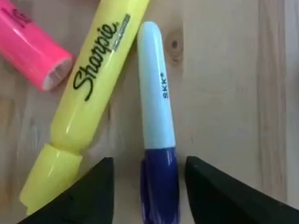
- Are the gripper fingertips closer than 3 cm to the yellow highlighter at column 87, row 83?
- no
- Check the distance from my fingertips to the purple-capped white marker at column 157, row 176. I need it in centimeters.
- 1.4 cm
